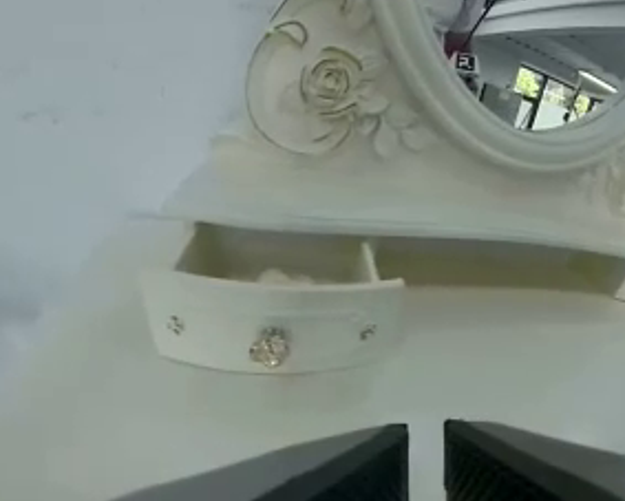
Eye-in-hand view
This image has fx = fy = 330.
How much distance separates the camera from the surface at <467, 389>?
~24.6 centimeters

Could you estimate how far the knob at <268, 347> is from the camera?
~24.1 centimeters

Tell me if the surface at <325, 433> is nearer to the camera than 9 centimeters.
no

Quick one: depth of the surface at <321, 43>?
~32.4 centimeters

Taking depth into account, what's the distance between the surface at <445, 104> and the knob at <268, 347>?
~31.6 centimeters

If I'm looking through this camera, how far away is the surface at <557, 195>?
~41.0 centimeters

